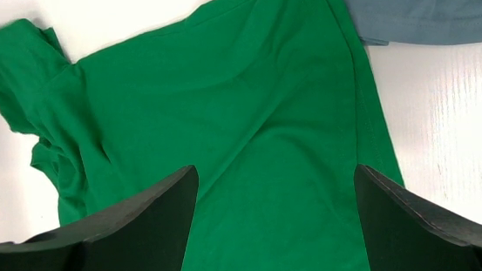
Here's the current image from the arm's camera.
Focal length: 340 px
Horizontal alignment with the green cloth located at (259, 138) requires moving which way, left or right?
left
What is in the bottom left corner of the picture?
It is a black finger of the gripper.
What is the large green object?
It is a piece of cloth with some folds and creases.
Along the tool's pointing axis, how far past the tip is the green cloth located at (259, 138)?
about 15.5 cm
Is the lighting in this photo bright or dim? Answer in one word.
Bright
